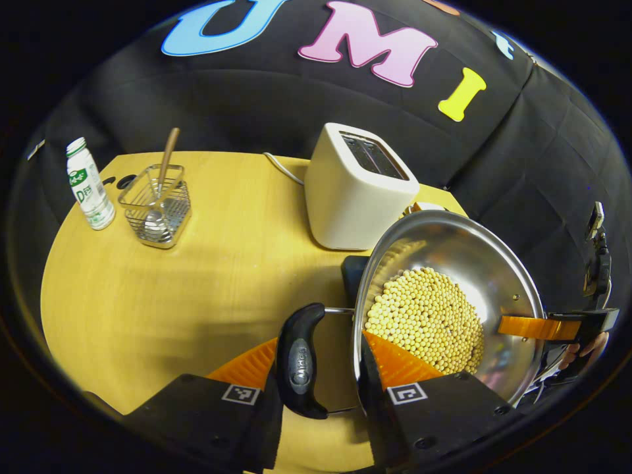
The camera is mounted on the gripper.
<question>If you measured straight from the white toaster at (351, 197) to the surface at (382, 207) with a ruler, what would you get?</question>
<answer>4.9 cm</answer>
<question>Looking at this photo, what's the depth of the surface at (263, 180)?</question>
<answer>45.2 cm</answer>
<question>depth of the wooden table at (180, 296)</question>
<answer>23.6 cm</answer>
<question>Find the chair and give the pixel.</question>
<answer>Not in view</answer>
